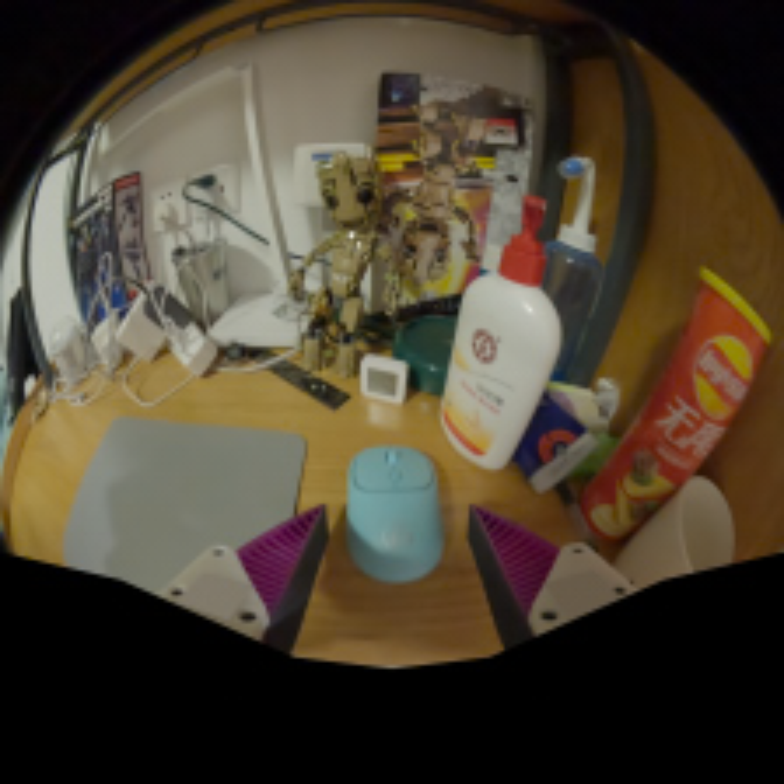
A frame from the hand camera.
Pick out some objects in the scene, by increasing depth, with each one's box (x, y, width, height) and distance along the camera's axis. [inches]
white lotion pump bottle: [441, 196, 119, 273]; 6.9 in
light blue computer mouse: [346, 444, 98, 140]; 7.2 in
blue toothpaste tube: [511, 392, 87, 102]; 9.2 in
blue oral irrigator: [542, 158, 60, 224]; 9.4 in
gold Groot figurine: [290, 154, 98, 214]; 10.0 in
white power adapter: [116, 294, 52, 66]; 12.0 in
green bowl: [392, 315, 66, 81]; 12.7 in

